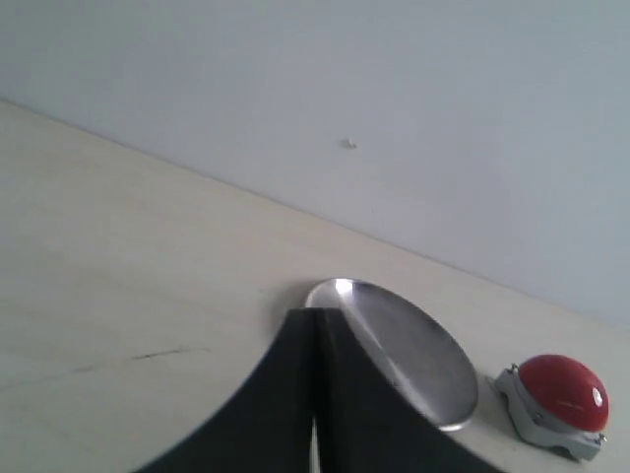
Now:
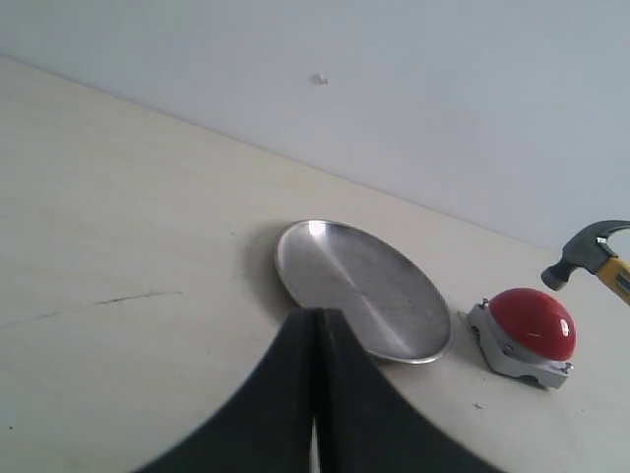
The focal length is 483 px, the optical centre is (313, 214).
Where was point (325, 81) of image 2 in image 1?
[353, 145]
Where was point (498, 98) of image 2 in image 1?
[522, 161]
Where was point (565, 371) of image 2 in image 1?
[598, 442]
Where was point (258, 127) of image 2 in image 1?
[287, 186]
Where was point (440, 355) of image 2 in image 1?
[467, 421]
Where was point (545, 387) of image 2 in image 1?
[577, 459]
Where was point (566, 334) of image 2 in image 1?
[599, 404]
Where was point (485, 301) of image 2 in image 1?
[514, 366]
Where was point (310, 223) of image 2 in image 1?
[337, 281]
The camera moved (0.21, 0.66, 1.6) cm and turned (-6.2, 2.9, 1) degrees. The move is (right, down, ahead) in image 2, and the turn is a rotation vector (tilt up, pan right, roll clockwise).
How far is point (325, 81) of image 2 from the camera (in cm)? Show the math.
In image 1: (353, 145)
Lens distortion: small
Without the rotation = (353, 145) rotated by (6.2, -2.9, -1) degrees = (327, 90)
Parallax in y = 90 - 81 = 9 px, too small to triangulate
Depth ≈ 64.5 cm
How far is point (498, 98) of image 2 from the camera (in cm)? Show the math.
In image 1: (522, 161)
Lens distortion: small
Without the rotation = (522, 161) rotated by (6.2, -2.9, -1) degrees = (496, 105)
Parallax in y = 105 - 98 = 7 px, too small to triangulate
Depth ≈ 68.4 cm
